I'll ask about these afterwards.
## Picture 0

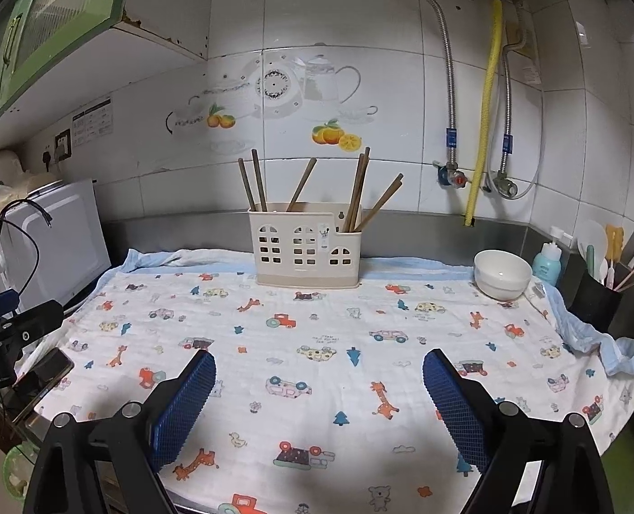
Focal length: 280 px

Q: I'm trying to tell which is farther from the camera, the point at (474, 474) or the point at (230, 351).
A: I think the point at (230, 351).
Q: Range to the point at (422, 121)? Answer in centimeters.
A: I'd estimate 50.5 centimetres.
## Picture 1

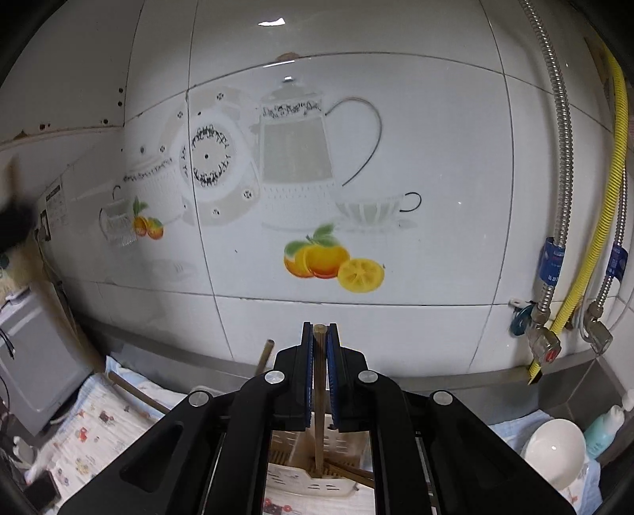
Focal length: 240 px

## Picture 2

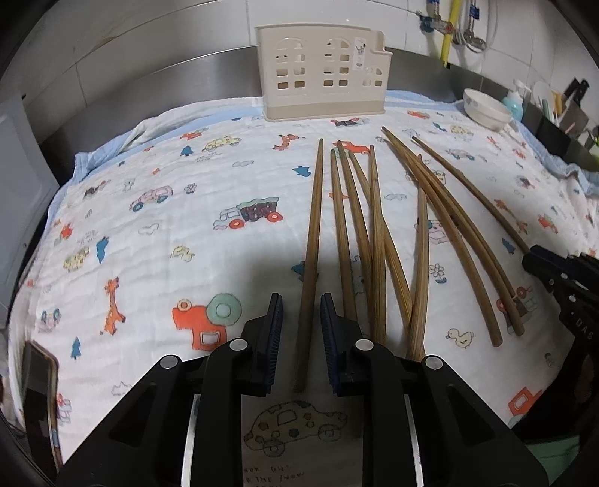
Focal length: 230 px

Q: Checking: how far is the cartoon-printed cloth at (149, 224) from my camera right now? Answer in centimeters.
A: Somewhere near 17.3 centimetres.
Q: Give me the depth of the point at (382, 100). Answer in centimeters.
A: The depth is 29.9 centimetres.
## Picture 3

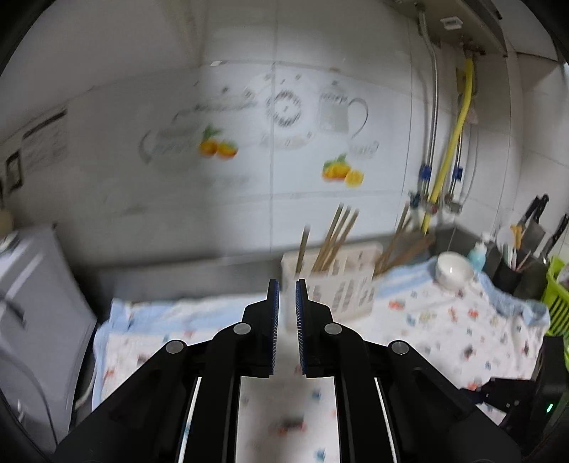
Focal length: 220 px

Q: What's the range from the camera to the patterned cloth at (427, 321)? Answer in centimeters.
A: Around 38.7 centimetres.
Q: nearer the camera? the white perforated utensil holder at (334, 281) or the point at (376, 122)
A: Should be the white perforated utensil holder at (334, 281).
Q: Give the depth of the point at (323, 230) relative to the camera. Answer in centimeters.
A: Roughly 47.0 centimetres from the viewpoint.
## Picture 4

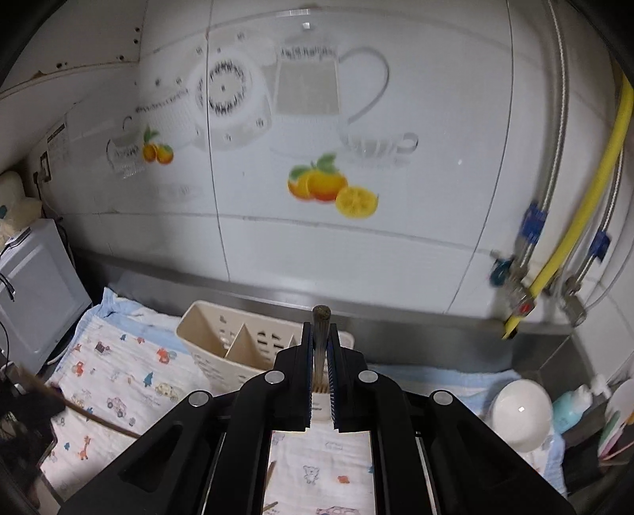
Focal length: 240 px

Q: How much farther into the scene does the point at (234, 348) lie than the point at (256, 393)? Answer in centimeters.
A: by 19.8 centimetres
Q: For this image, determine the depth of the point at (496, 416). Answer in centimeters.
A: About 22.8 centimetres from the camera.
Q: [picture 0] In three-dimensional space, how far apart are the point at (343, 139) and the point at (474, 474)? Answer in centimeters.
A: My estimate is 58.4 centimetres.
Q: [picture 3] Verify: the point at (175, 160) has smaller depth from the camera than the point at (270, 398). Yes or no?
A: No.
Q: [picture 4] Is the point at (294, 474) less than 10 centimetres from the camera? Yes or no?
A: No.
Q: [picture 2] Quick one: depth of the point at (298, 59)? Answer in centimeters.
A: That's 22.3 centimetres.
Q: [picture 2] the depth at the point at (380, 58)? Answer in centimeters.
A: I'd say 23.8 centimetres.
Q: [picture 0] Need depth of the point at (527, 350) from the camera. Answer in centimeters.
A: 32.2 centimetres from the camera.
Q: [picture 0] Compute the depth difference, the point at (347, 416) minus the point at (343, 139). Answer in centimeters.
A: Roughly -27.2 centimetres.
